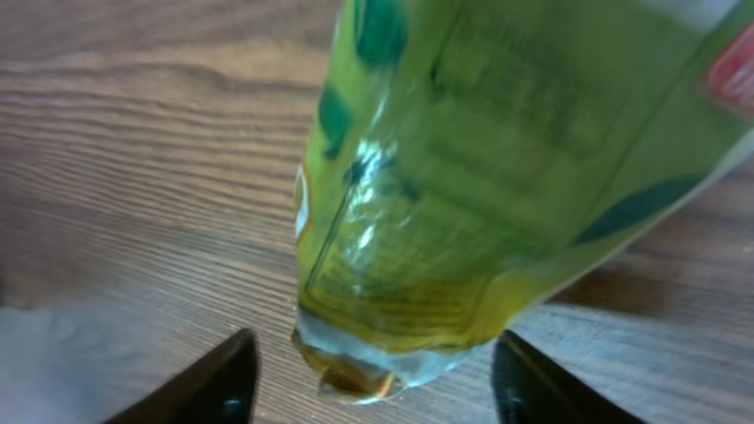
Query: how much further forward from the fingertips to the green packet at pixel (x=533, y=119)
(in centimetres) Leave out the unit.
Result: 0.5
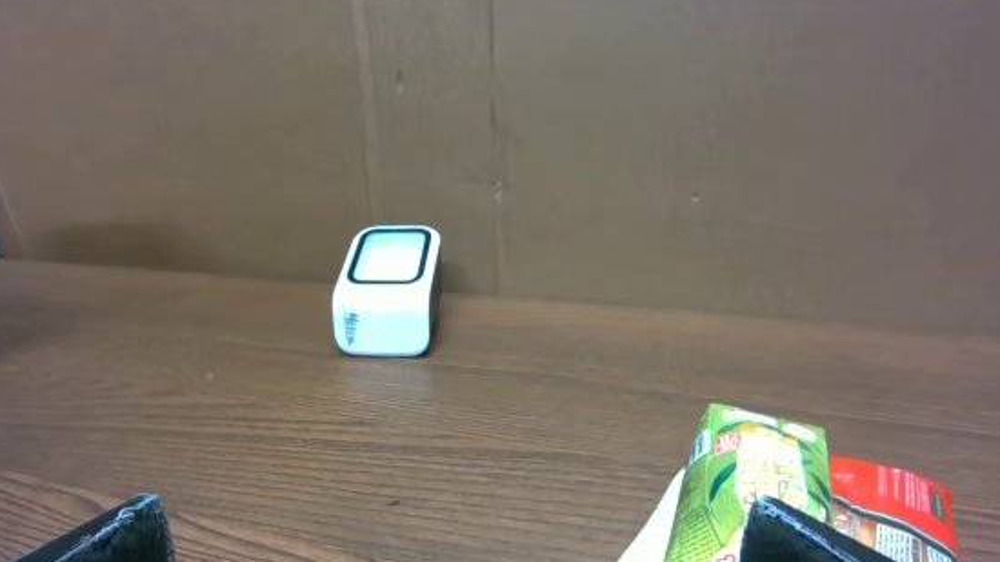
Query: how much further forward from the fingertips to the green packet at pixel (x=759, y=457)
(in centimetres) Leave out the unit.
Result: 13.6
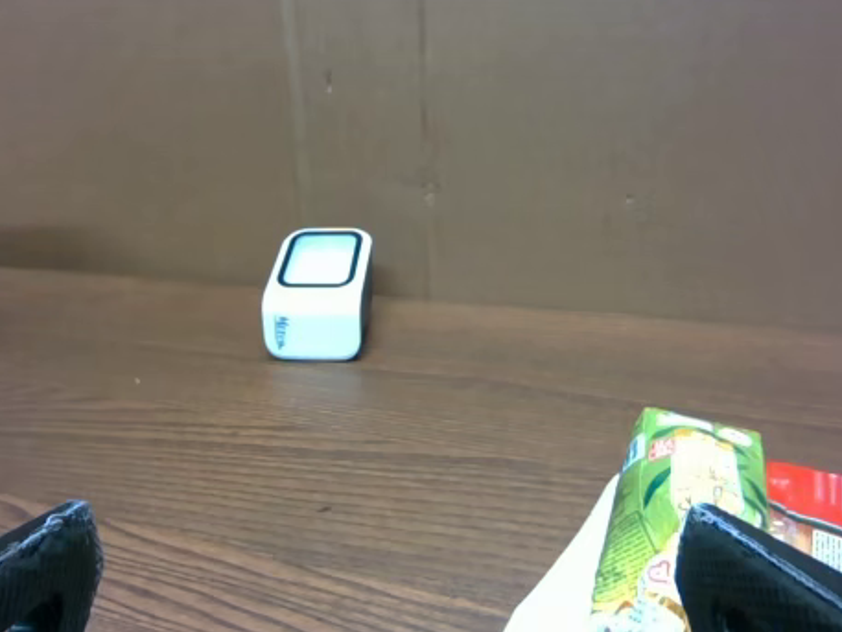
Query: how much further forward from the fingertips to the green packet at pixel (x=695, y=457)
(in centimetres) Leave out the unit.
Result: 14.0
